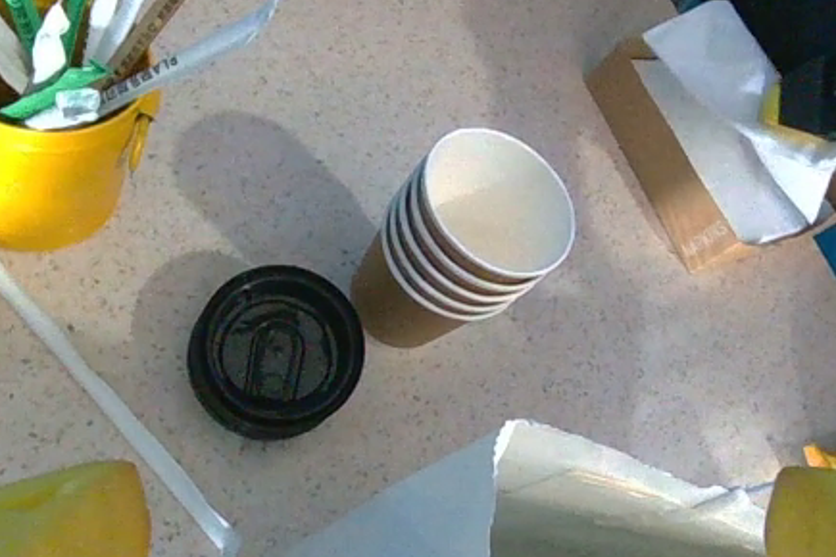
Suppose the image were accidentally flipped left-to-right. On which side of centre would the round black lid near [275, 348] then be, left or right? -> right
Assuming grippers parked at each side edge of the image and the closer one picks things up, will the left gripper pick up the round black lid near [275, 348]? -> yes
